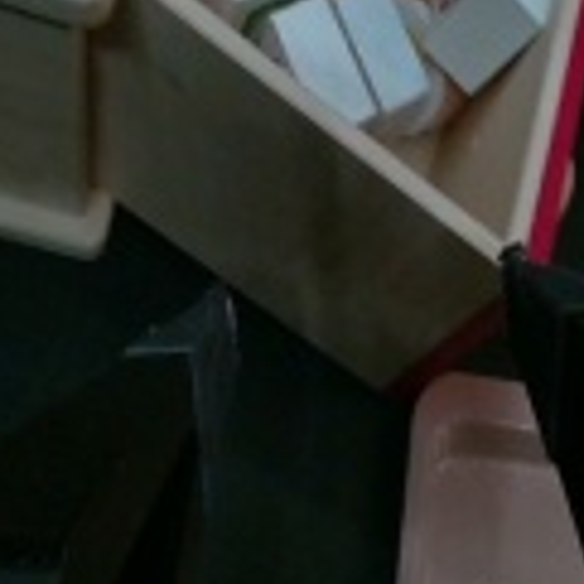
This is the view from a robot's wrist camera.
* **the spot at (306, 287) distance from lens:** 25 cm
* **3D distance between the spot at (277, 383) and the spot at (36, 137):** 10 cm
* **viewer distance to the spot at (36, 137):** 22 cm
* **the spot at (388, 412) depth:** 27 cm
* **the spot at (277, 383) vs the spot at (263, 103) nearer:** the spot at (263, 103)
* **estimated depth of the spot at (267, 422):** 26 cm
